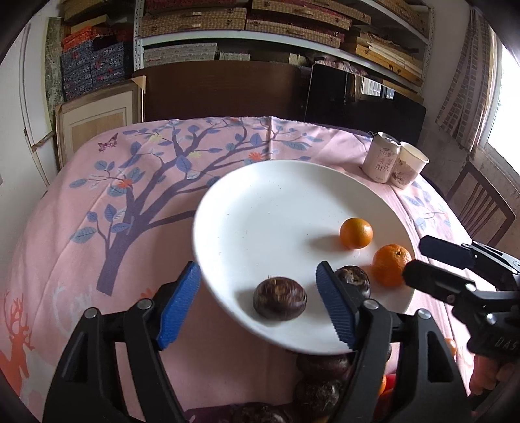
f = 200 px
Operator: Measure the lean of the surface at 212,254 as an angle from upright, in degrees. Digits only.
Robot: 38
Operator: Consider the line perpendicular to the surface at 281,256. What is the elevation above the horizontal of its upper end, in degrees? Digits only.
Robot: 88
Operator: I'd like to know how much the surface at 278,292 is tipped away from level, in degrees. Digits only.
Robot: 12
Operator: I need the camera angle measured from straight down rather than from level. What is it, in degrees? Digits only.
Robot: 45
